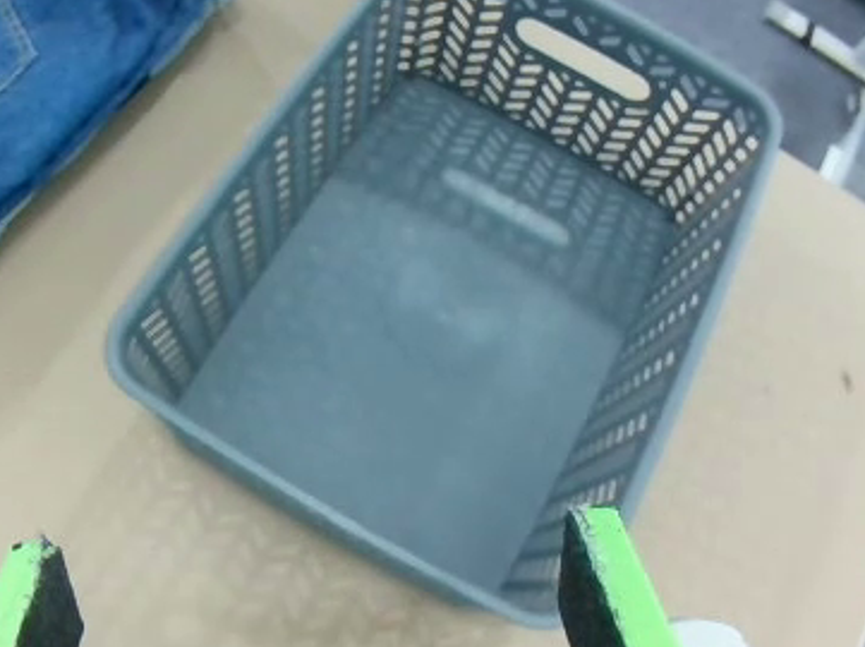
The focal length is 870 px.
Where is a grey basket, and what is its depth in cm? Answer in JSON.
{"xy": [430, 322], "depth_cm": 49.1}
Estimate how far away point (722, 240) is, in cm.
40.7
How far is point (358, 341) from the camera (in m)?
0.484
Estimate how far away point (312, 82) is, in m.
0.405
